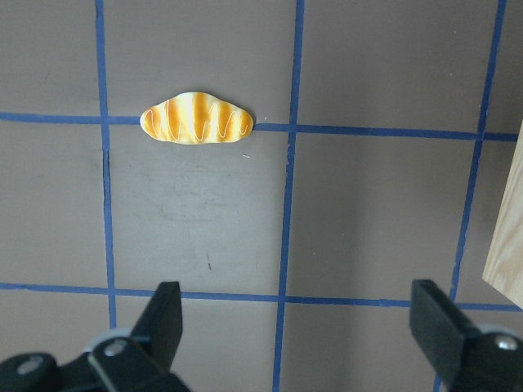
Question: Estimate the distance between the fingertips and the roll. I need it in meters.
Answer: 0.34 m

